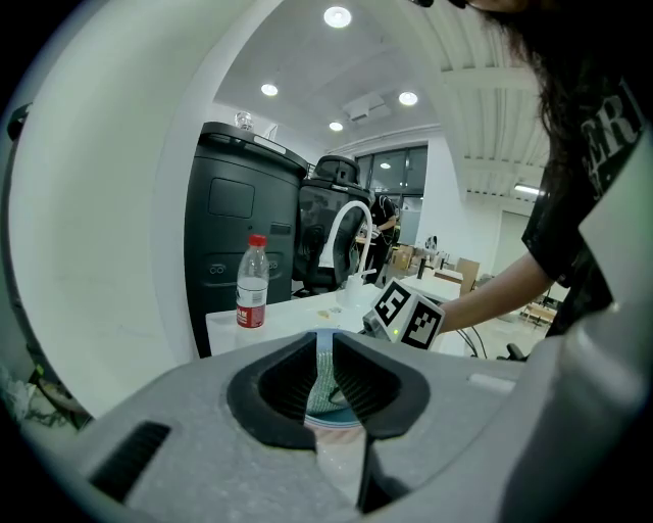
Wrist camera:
[request] How much farther from the viewer is pixel (311, 191) than pixel (231, 232), in inches? Reply in plain English.
[reply] Along the optical axis, pixel (311, 191) is offset behind pixel (231, 232) by 15.0 in.
[request] Am I right that pixel (439, 282) is closer to the camera than pixel (261, 294), or not? Return a boolean.
[reply] False
[request] If I'm looking through this camera, how far away is pixel (298, 325), in inches? Reply in plain English.
[reply] The range from the camera to pixel (298, 325) is 15.5 in.
[request] Depth reading at pixel (303, 186), in inches? Reply in plain English.
[reply] The camera sees pixel (303, 186) at a depth of 34.1 in.
[request] need distance pixel (231, 232) to pixel (439, 282)
In inches, please. Reply in plain English.
[reply] The Euclidean distance from pixel (231, 232) to pixel (439, 282) measures 59.6 in.
[request] What's the depth to pixel (204, 148), in inches? Reply in plain English.
[reply] Along the camera's viewing axis, pixel (204, 148) is 13.9 in out.
